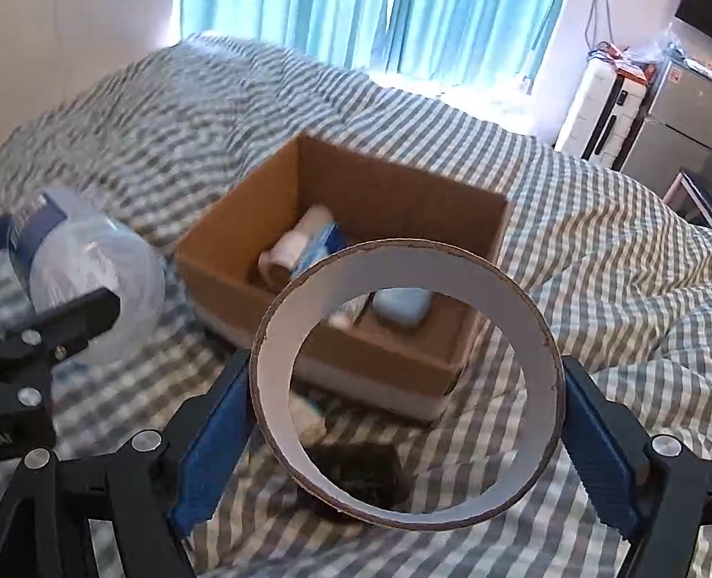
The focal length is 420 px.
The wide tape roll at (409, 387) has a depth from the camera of 27.3 centimeters.
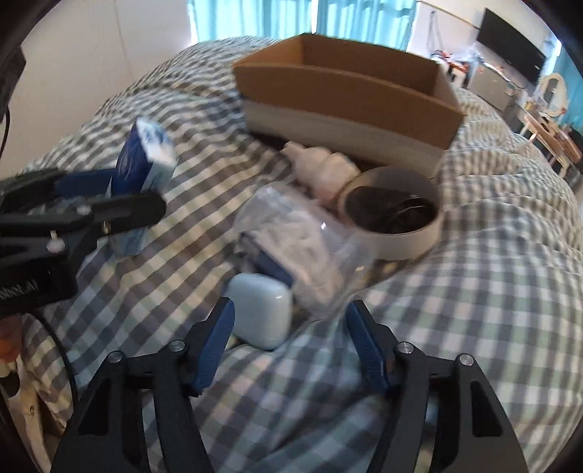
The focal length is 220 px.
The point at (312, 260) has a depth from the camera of 14.3 centimeters.
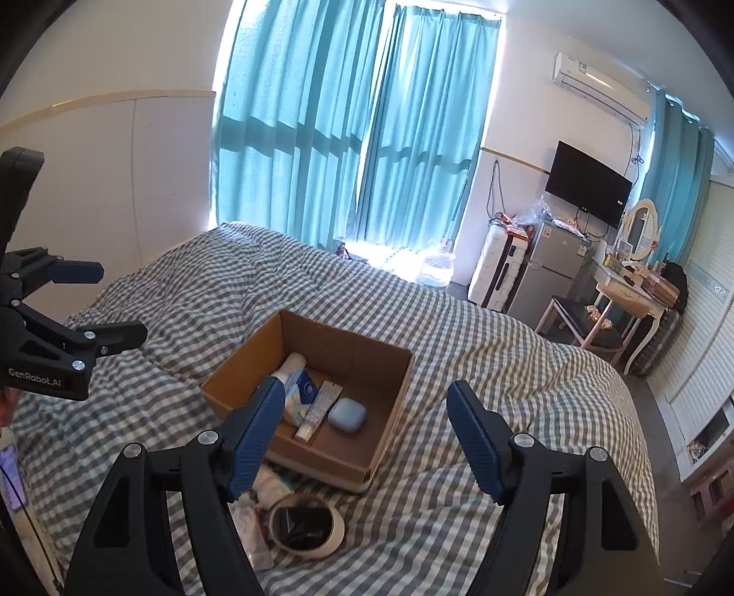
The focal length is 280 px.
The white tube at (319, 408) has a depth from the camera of 39.5 centimeters.
